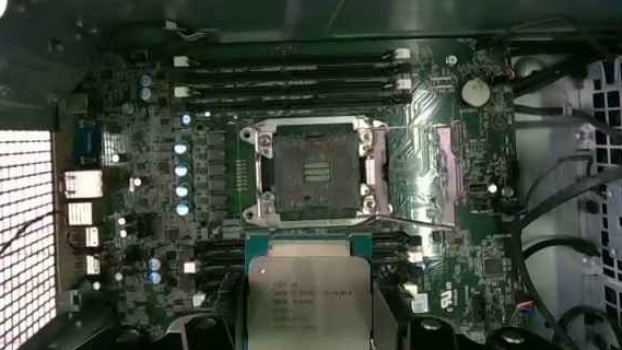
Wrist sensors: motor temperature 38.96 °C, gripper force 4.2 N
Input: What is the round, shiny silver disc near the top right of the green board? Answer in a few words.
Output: A coin cell battery
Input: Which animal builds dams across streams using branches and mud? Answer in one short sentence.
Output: Beavers build dams across streams using branches and mud.
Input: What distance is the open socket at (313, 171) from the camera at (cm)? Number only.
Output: 30.0
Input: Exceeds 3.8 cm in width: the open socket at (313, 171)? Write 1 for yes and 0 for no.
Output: 1
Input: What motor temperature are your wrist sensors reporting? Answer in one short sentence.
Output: The motor temperature is 38.96 °C.
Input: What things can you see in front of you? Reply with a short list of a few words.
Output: Motherboard, CPU, CPU socket, memory slots, capacitors, black cables
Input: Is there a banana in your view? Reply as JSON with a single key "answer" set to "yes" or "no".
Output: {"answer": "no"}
